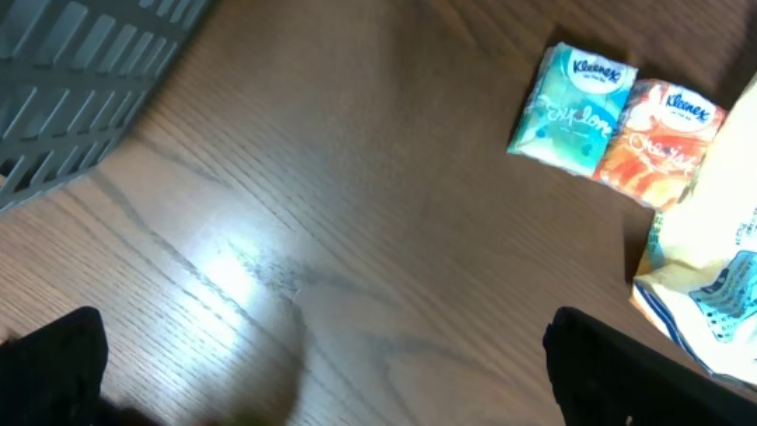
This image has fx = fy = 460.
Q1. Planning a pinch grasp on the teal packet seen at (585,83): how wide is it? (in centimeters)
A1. 5.4 centimeters

